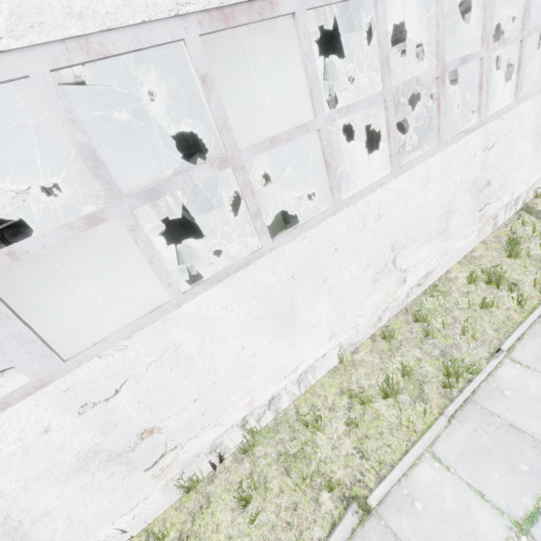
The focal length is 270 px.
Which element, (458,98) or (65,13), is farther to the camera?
(458,98)

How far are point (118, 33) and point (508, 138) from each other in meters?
7.52

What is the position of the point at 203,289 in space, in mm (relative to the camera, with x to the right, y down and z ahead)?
(-817, 231, 3287)

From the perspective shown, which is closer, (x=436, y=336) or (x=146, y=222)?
(x=436, y=336)

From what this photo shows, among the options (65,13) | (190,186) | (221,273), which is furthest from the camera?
(190,186)

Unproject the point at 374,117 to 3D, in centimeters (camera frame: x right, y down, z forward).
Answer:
(546, -808, 1425)

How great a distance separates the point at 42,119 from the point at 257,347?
46.7 ft

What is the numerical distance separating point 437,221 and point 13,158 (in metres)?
20.7

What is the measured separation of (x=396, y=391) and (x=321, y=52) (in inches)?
831

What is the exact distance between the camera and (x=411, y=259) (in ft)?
17.5

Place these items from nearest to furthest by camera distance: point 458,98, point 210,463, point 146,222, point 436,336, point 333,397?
1. point 210,463
2. point 333,397
3. point 436,336
4. point 458,98
5. point 146,222

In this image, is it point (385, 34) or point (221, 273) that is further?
point (385, 34)

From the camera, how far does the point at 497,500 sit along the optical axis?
2947 mm

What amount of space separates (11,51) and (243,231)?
8.63m

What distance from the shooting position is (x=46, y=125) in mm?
12672

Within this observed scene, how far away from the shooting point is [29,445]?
275 cm

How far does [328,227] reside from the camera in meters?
3.99

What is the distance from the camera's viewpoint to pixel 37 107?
977cm

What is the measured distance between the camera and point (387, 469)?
3484 mm

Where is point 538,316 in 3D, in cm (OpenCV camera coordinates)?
(453, 78, 457)

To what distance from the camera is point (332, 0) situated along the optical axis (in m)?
3.10

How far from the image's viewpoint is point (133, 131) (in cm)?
1744

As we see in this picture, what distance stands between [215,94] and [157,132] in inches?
578
